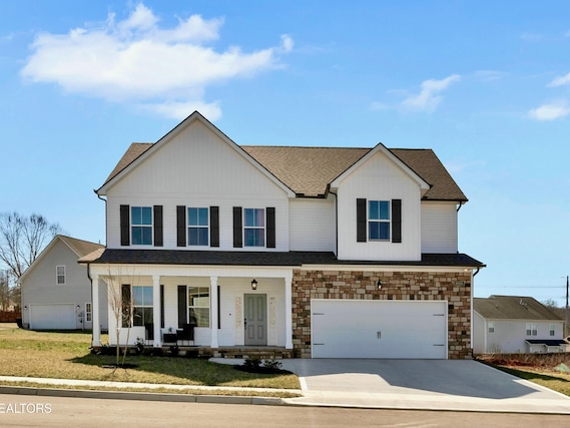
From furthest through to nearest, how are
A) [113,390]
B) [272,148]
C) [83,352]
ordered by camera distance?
[272,148]
[83,352]
[113,390]

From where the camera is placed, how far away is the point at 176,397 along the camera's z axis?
46.3 feet

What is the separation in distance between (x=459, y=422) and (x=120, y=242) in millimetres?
14537

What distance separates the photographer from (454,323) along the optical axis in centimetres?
2265

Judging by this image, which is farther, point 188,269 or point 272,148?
point 272,148

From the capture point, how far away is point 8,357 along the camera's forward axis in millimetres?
18499

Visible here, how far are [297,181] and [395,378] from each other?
9.40m

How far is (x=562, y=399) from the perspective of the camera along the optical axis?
1596cm

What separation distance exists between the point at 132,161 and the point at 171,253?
3.69 meters

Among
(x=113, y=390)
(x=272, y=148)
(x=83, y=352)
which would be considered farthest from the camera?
(x=272, y=148)

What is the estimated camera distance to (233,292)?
23224mm

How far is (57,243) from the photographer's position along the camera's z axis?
133 ft

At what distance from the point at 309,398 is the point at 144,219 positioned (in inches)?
439

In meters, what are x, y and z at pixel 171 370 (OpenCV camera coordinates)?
(-3.24, 4.47, 17.53)

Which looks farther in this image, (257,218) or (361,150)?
(361,150)

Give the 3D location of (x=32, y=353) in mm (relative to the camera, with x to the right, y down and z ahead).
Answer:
(-8309, 4584, 20140)

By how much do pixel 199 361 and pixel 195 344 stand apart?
8.97ft

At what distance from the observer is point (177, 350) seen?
847 inches

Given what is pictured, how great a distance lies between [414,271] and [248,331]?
6.59 meters

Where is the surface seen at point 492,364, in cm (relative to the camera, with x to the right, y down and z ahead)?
(740, 536, 2192)

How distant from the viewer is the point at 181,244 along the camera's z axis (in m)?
23.2

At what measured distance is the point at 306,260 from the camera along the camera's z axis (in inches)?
887
